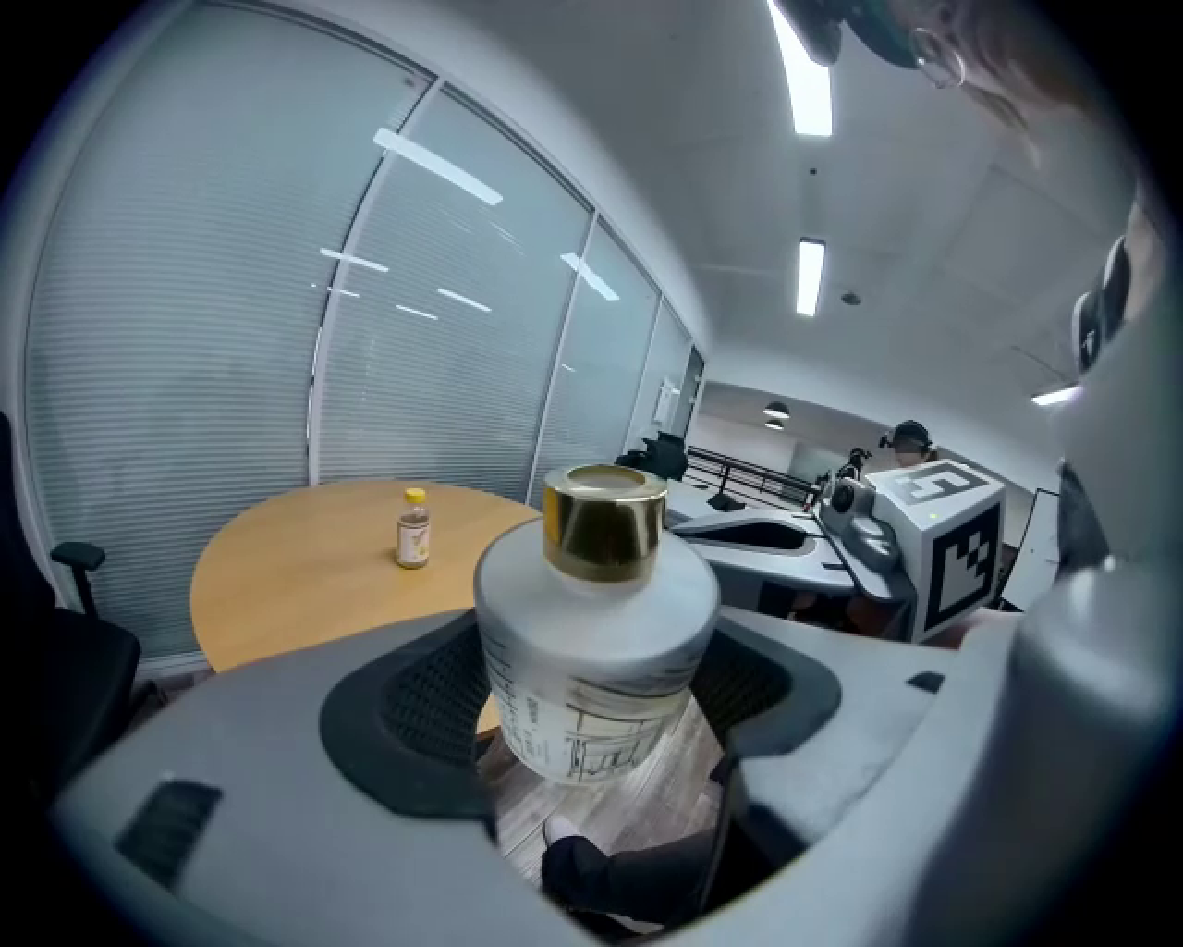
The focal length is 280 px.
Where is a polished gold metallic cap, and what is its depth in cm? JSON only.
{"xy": [601, 515], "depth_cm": 5.3}
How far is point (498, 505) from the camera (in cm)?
101.7
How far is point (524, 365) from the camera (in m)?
1.36
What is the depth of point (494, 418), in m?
1.32
